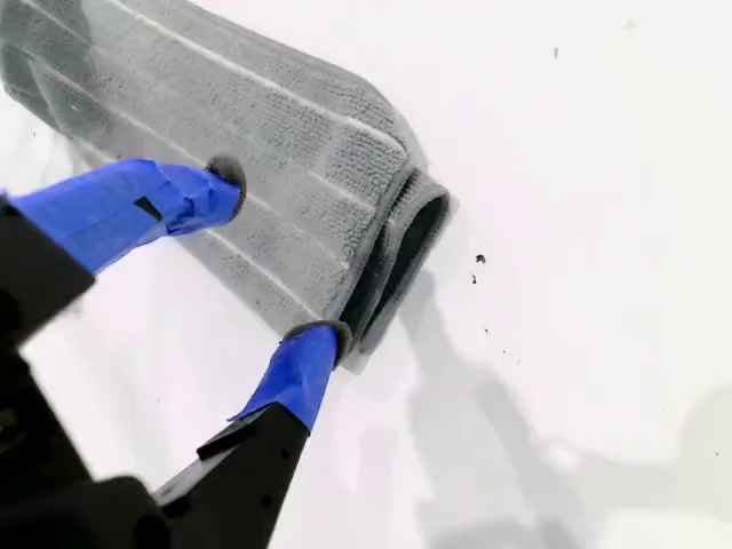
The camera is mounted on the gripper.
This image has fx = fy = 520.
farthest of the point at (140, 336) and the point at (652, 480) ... the point at (140, 336)
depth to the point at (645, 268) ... 16.7 centimeters
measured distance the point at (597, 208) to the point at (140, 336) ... 26.2 centimeters
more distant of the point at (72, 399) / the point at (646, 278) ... the point at (72, 399)
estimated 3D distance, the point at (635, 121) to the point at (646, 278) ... 5.0 centimeters
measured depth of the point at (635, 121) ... 16.2 centimeters
